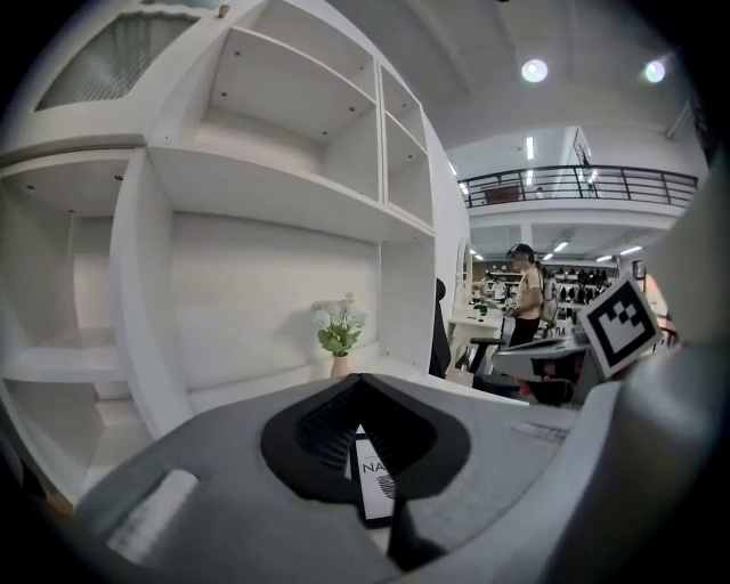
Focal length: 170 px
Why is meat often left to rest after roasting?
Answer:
Resting helps the meat keep more of its juices when it is cut.
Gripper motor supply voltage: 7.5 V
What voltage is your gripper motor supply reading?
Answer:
The gripper motor supply is reading 7.5 V.
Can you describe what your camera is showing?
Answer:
A gripper is in front of a white shelving unit with a small vase of flowers on it, while a person in a cap stands in a large room with a railed upper level in the background.
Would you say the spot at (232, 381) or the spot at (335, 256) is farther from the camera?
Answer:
The spot at (335, 256).
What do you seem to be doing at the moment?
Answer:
I seem to be reaching my gripper toward a dark-edged item with a white, printed face.
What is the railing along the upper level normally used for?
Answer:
It keeps people from falling off the edge.
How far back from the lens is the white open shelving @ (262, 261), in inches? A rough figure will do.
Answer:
16 inches.
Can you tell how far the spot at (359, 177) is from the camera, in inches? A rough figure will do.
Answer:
15 inches.
